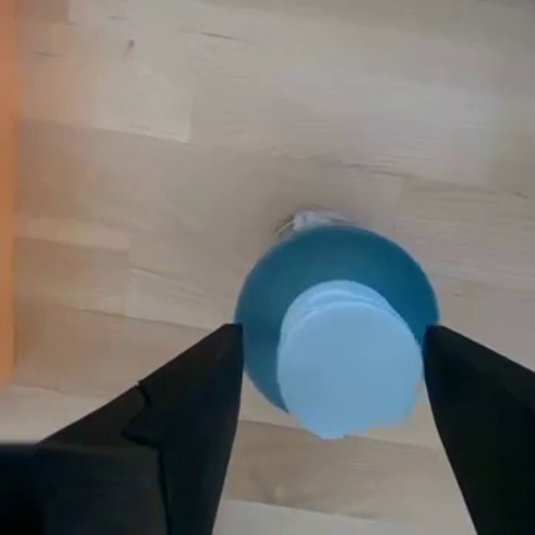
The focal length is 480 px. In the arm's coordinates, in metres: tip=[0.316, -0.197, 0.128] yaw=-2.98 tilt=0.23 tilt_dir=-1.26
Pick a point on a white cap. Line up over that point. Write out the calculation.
White cap: pixel (349, 366)
Going straight down, the gripper lands at: (339, 345)
Gap right in the image ~ 0.000 m
Gap up in the image ~ 0.003 m
Image right, in the arm's axes = (cos(yaw), sin(yaw)) = (cos(-2.98), sin(-2.98)) = (-0.987, -0.161)
Image up, in the arm's axes = (-sin(yaw), cos(yaw)) = (0.161, -0.987)
Move = gap right * image right + gap up * image up = 0.000 * (-0.987, -0.161) + 0.003 * (0.161, -0.987) = (0.000, -0.003) m
Goal = tip + move = (0.316, -0.197) + (0.000, -0.003) = (0.316, -0.200) m
Distance to move = sqrt(0.000**2 + (-0.003)**2) = 0.003 m
Lined up already (within 0.02 m)? 0.003 < 0.02, so yes
